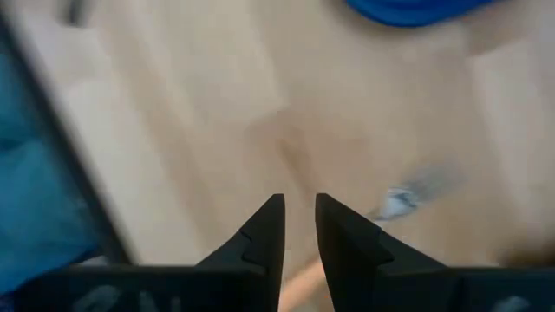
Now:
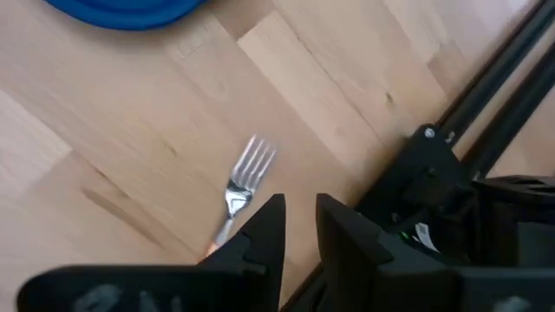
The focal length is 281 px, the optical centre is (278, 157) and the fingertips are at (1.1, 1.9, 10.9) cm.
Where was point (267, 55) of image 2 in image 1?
[494, 82]
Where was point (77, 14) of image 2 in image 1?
[357, 5]
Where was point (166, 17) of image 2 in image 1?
[413, 20]
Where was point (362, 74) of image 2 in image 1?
out of view
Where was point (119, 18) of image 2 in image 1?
[381, 11]
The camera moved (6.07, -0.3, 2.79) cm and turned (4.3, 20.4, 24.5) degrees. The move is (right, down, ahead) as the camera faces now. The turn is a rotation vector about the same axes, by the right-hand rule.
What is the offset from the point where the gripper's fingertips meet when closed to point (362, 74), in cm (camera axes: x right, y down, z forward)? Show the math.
Match in image 1: out of view, so can't triangulate
Estimated depth ≈ 27.4 cm
Right of the camera = (x − centre x) × depth / focal length = (362 − 278) × 27.4 / 281 = 8.2 cm
Down from the camera = (y − centre y) × depth / focal length = (74 − 157) × 27.4 / 281 = -8.1 cm
Offset = (right, down, depth) − fingertips = (8.2, -8.1, 27.4) − (1.1, 1.9, 10.9) = (7.1, -10.0, 16.5) cm
Is that point where the fingertips would close? no
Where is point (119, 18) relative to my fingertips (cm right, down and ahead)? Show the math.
Match in image 1: (381, 11)
Lens distortion: small
Without the rotation = (381, 11) rotated by (-4.3, -20.4, -24.5) degrees = (218, 33)
Disparity in x = 218 − 119 = 99 px
Pixels from centre = 218 − 278 = -60 px
Depth = (focal length × move right − pixels from centre × move ahead) / disparity = (281 × 6.07 − (-60) × 2.79) / 99 = (1705.67 − (-167.4)) / 99 = 1873.07 / 99 = 18.9 cm
Right of the camera ≈ -10.8 cm
Down from the camera ≈ -9.4 cm
Offset = (right, down, depth) − fingertips = (-10.8, -9.4, 18.9) − (1.1, 1.9, 10.9) = (-11.9, -11.3, 8.0) cm
Is that point where the fingertips would close? no
